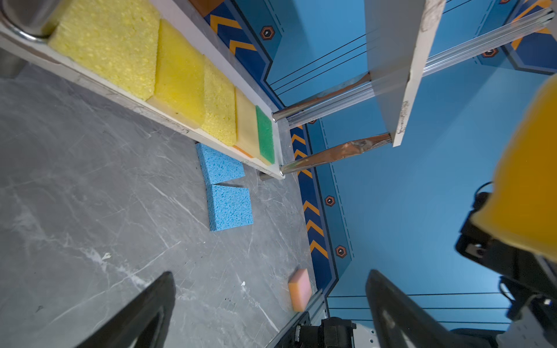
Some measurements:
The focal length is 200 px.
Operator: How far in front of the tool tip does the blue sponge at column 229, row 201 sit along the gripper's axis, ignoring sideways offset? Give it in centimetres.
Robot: Around 25.8 cm to go.
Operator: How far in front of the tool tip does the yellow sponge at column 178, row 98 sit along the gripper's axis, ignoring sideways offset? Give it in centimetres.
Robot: Around 18.9 cm to go.
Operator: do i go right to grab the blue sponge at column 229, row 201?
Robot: nope
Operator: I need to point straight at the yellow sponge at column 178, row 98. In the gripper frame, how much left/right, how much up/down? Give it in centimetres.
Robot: It's 10.9 cm to the left and 5.5 cm up.
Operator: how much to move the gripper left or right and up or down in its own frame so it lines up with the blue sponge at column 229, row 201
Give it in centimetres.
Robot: Aligning the claw with the blue sponge at column 229, row 201 in the gripper frame takes 7.9 cm to the left and 13.4 cm down.
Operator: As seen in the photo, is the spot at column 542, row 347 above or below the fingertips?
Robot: The spot at column 542, row 347 appears below the fingertips in the photo.
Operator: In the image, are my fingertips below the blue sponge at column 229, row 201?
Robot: Yep.
